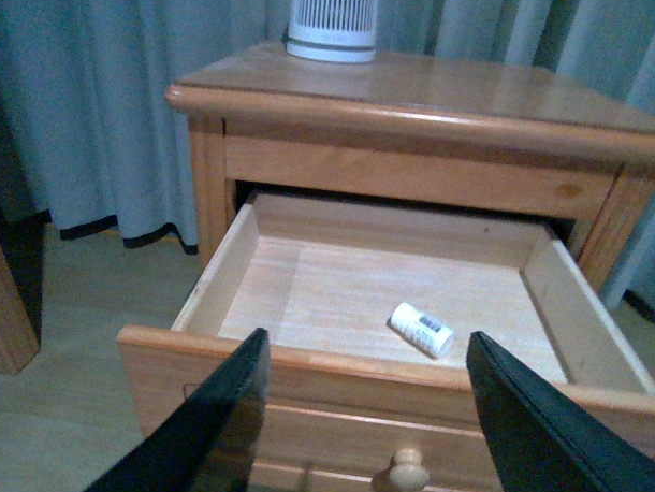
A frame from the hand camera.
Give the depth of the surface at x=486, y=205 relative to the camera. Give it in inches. approx. 16.5 inches
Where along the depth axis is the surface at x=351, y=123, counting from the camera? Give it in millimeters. approx. 376 millimeters
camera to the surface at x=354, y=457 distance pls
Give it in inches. approx. 10.9 inches
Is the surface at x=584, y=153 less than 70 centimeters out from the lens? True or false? true
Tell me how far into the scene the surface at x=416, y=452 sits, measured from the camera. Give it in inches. approx. 10.4 inches
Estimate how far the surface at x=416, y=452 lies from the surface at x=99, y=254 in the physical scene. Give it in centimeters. approx. 90.1 centimeters
